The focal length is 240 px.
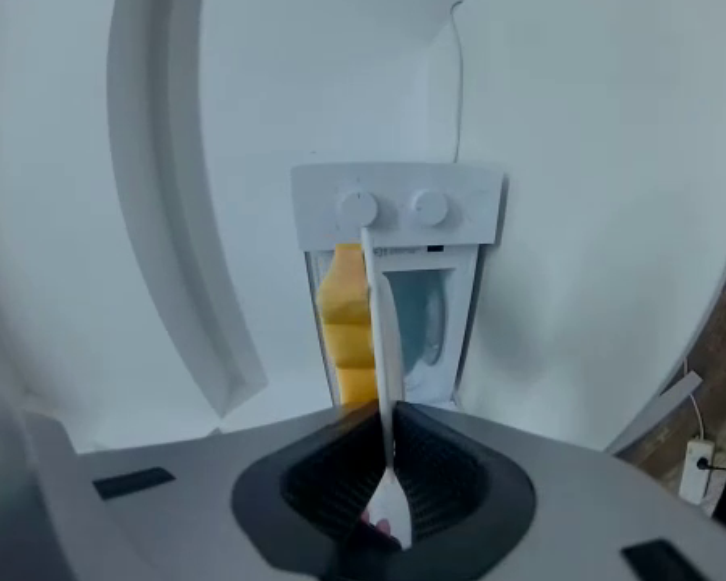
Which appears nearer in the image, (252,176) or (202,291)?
(252,176)

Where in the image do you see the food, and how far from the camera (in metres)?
(344, 310), 0.099 metres

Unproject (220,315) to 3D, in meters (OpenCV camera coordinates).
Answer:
(-0.462, 0.082, 0.749)

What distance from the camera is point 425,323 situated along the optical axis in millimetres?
536

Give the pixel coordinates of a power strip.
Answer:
[699,465]

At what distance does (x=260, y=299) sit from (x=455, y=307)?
58.4 cm

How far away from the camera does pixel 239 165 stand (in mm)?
543

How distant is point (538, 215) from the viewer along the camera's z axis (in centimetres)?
20.6

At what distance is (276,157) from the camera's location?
0.538 metres

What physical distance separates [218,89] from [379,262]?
1.959 feet

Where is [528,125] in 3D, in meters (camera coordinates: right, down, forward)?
(0.172, -0.179, 0.192)

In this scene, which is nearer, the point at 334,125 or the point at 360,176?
the point at 360,176

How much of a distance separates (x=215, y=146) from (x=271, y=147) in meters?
0.150

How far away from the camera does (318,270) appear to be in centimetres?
31.6

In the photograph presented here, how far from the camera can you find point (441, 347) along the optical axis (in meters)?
0.418

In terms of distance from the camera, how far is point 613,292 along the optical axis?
0.128 meters

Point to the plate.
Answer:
(376, 304)

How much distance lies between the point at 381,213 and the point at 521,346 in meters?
0.230

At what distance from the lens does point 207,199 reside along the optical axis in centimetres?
57.9

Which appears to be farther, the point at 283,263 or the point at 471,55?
the point at 283,263
